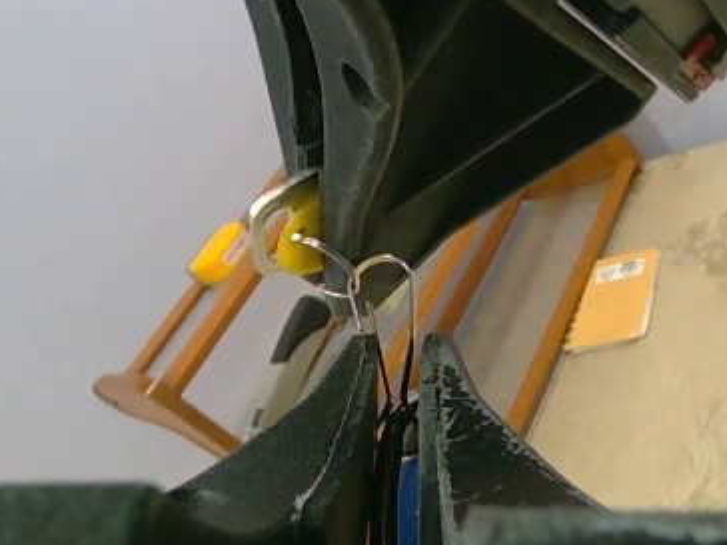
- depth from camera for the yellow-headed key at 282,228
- 14.6cm.
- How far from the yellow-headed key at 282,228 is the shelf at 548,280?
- 69.7cm.
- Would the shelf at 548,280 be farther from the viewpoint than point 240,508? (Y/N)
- Y.
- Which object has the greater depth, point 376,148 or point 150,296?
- Point 150,296.
